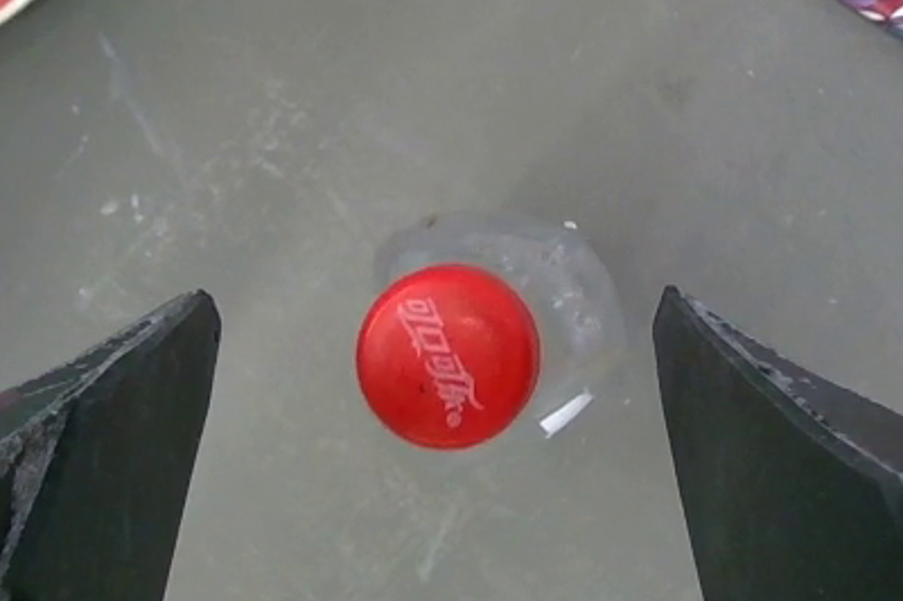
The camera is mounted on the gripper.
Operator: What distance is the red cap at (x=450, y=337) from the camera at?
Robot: Approximately 13.8 cm
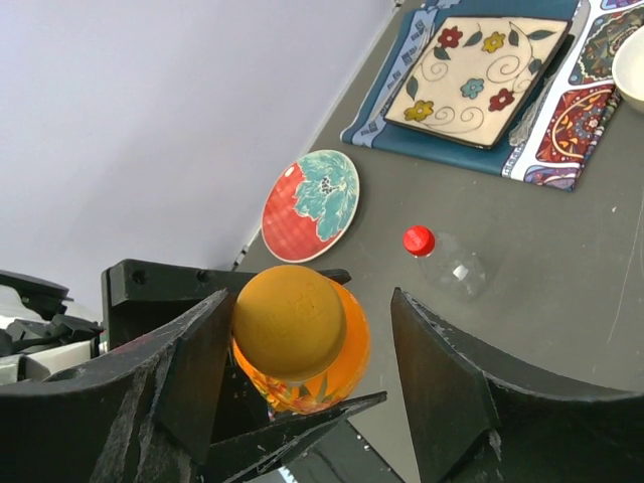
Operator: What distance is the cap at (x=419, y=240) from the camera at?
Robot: Approximately 39.4 cm
